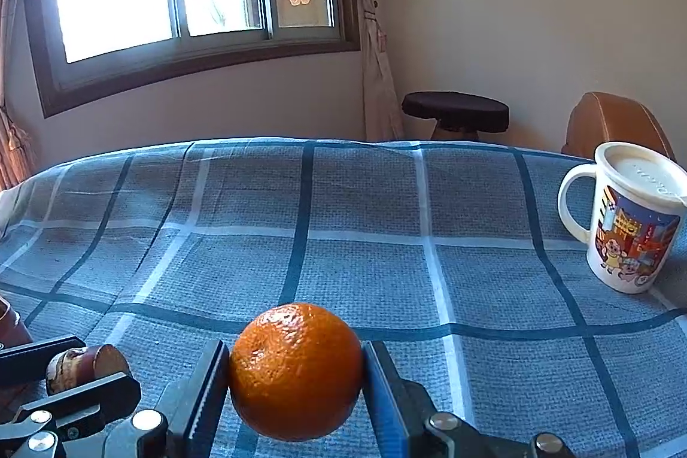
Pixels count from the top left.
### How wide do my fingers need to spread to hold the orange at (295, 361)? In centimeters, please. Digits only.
4.1

